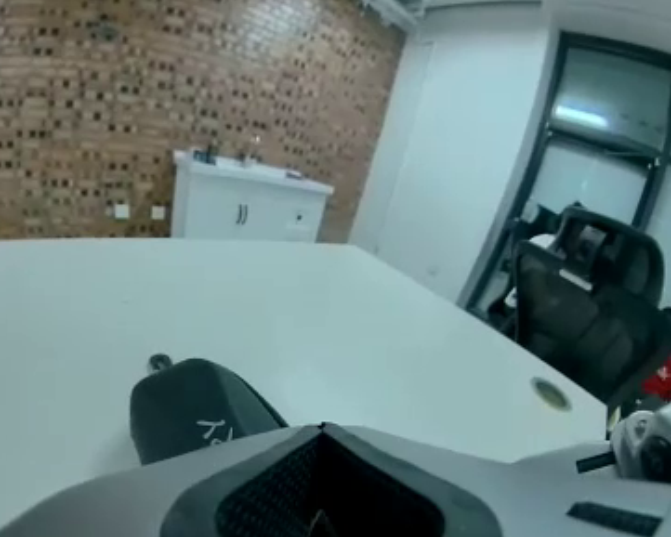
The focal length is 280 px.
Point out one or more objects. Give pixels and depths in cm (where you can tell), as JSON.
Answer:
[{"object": "white cabinet", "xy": [248, 203], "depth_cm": 161.2}, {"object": "case", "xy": [196, 407]}]

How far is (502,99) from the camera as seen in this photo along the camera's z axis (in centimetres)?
176.4

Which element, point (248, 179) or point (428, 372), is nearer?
point (428, 372)

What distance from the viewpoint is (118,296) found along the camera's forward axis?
0.251 meters

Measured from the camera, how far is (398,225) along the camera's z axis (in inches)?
98.33

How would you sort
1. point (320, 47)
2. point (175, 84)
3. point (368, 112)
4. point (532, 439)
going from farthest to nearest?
point (368, 112)
point (320, 47)
point (175, 84)
point (532, 439)

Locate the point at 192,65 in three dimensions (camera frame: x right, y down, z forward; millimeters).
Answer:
(-864, -1289, 1437)

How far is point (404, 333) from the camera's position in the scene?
359 mm

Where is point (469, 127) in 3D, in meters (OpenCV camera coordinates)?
(1.032, -1.087, 1.975)

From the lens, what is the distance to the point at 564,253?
26.81 inches

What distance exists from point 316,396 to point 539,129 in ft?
8.244

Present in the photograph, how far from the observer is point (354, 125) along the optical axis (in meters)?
2.392

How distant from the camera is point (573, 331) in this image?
657mm

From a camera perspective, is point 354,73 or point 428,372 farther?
point 354,73

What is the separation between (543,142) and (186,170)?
248.5cm

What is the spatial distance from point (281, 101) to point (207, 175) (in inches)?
37.32

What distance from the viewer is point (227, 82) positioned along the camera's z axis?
1621 mm

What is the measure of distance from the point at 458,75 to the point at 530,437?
2.602m
